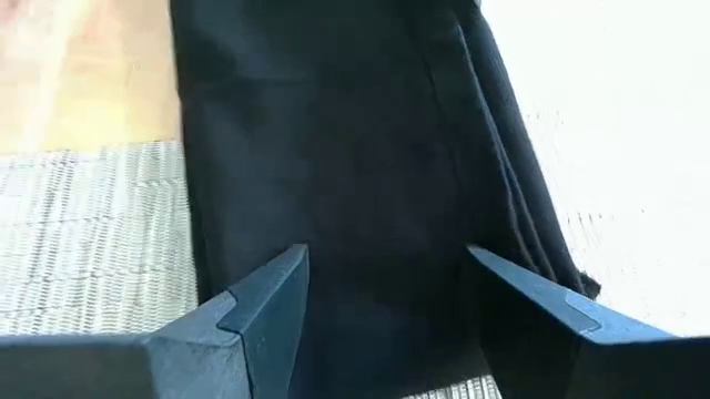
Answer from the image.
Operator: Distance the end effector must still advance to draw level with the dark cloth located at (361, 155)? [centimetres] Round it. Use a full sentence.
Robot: The axial distance from the jaws to the dark cloth is 3 cm.
